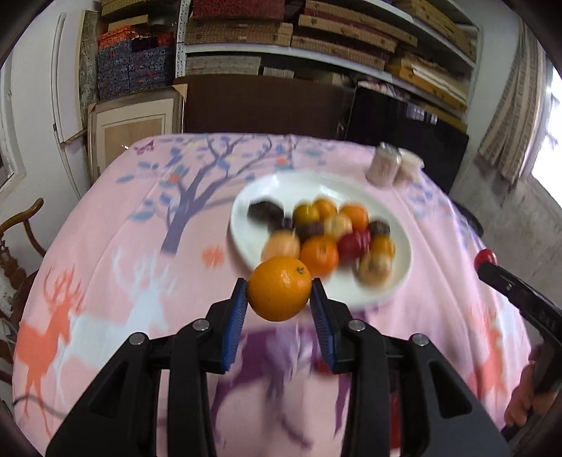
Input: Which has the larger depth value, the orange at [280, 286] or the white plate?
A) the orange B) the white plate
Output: B) the white plate
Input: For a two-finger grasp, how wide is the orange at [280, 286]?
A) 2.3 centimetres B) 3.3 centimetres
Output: B) 3.3 centimetres
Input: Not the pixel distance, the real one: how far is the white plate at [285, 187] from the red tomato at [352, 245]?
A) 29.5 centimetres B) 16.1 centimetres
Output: B) 16.1 centimetres
